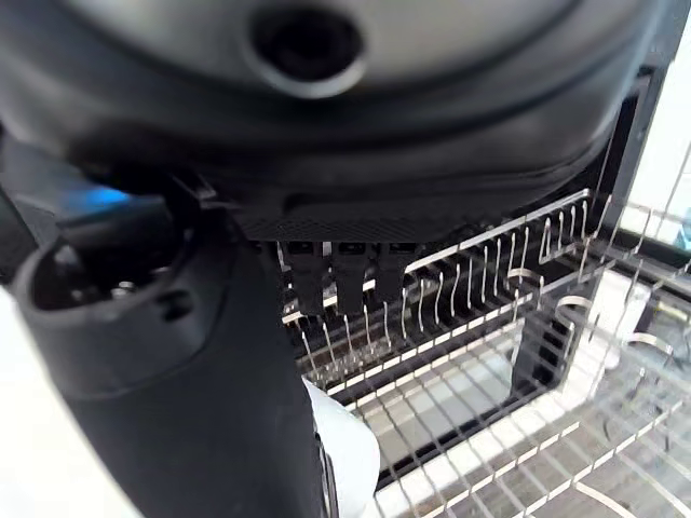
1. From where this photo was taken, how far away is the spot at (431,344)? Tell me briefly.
Along the camera's viewing axis, the spot at (431,344) is 0.409 meters out.
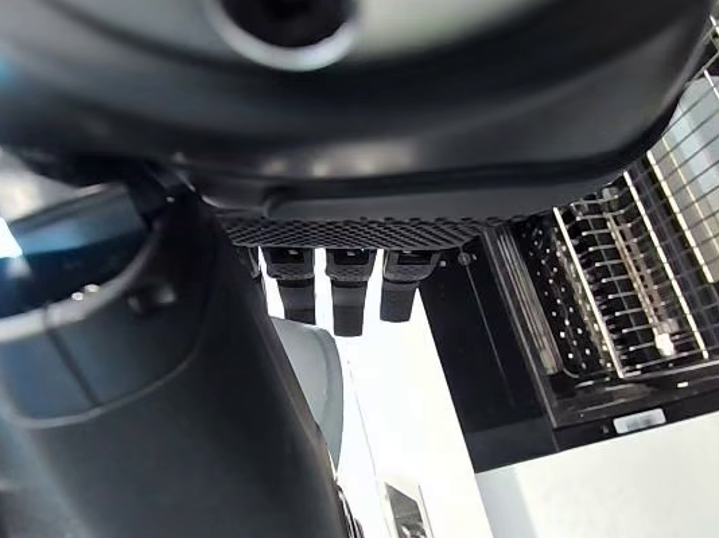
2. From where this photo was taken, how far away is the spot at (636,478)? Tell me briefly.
Along the camera's viewing axis, the spot at (636,478) is 0.400 meters out.
